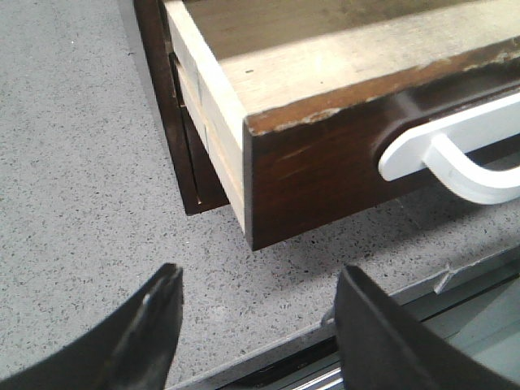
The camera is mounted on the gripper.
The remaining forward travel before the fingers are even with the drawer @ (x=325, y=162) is 4.5cm.
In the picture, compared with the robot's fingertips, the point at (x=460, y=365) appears lower.
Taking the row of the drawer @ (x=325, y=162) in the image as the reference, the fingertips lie below it.
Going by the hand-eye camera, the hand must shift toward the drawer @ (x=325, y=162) up.
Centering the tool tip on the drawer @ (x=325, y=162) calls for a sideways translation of 2.5cm to the right.
